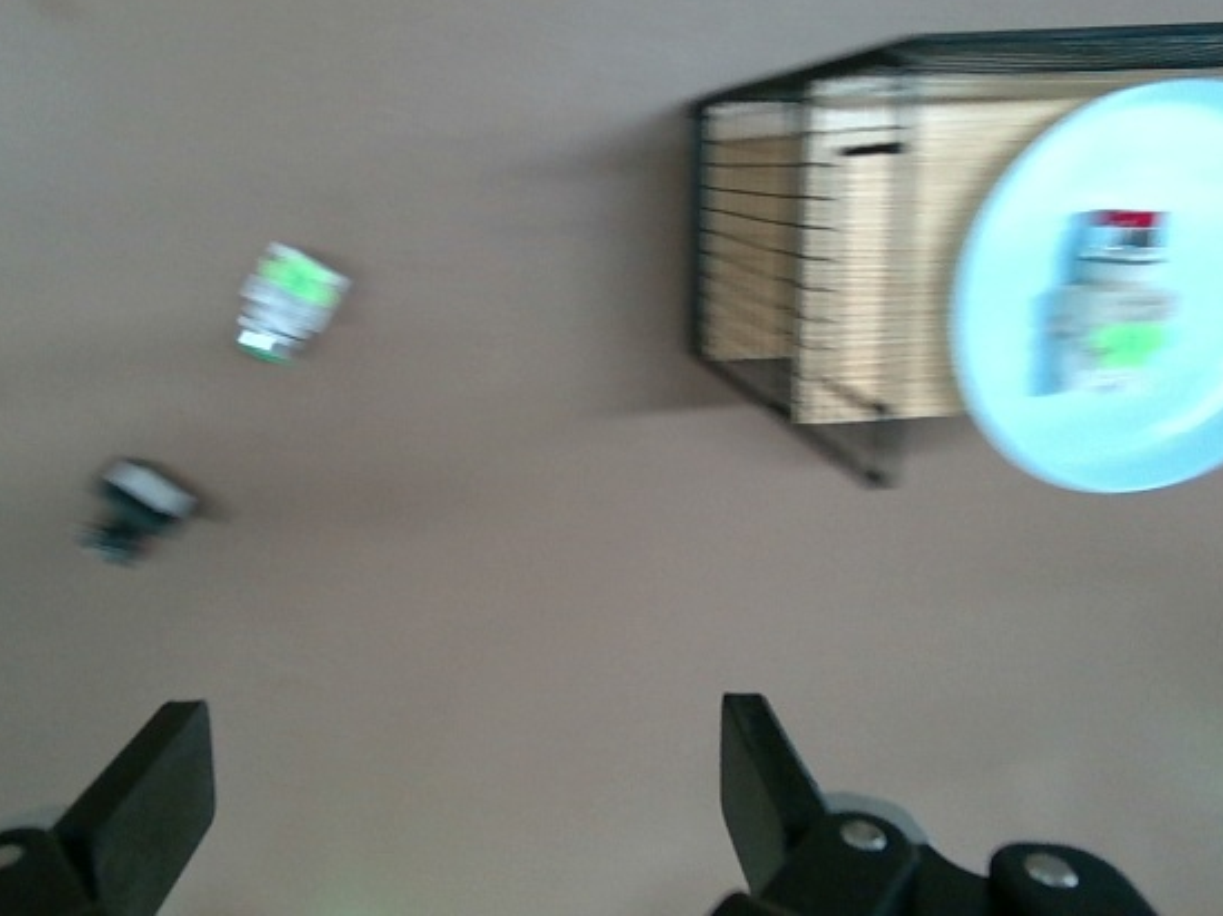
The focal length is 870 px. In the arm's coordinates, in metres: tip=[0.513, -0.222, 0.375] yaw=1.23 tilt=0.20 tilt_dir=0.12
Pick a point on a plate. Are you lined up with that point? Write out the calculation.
Plate: pixel (1146, 148)
Where the gripper would land: (452, 328)
Gap right in the image ≈ 0.305 m
Gap up in the image ≈ 0.102 m
Image right, in the arm's axes = (cos(yaw), sin(yaw)) = (cos(1.23), sin(1.23)) = (0.334, 0.942)
Image up, in the arm's axes = (-sin(yaw), cos(yaw)) = (-0.942, 0.334)
Move = gap right * image right + gap up * image up = 0.305 * (0.334, 0.942) + 0.102 * (-0.942, 0.334) = (0.006, 0.321) m
Target = tip + move = (0.513, -0.222) + (0.006, 0.321) = (0.519, 0.099) m
Distance to move = sqrt(0.006^2 + 0.321^2) = 0.321 m
Lined up (within 0.02 m)? 0.321 >= 0.02, so no
